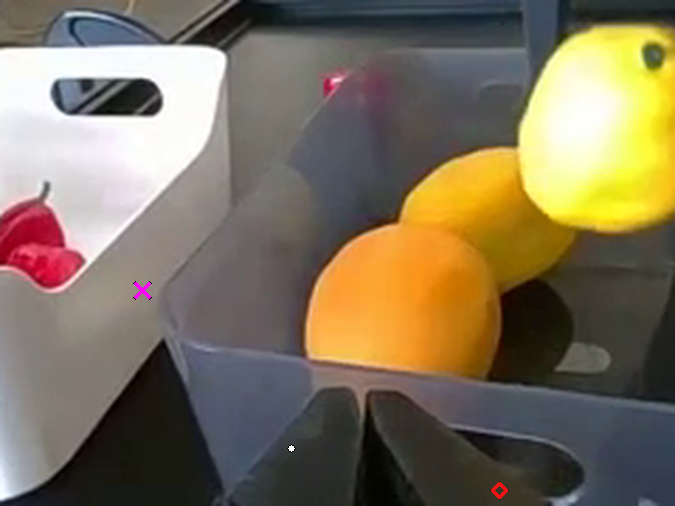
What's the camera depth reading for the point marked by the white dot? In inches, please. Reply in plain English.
Estimated at 3.4 in.

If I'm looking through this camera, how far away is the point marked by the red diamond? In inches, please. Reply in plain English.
Somewhere near 3.1 in.

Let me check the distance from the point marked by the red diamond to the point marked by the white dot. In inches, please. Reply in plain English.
Estimated: 0.8 in.

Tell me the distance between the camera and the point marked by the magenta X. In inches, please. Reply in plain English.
I'd estimate 12.3 in.

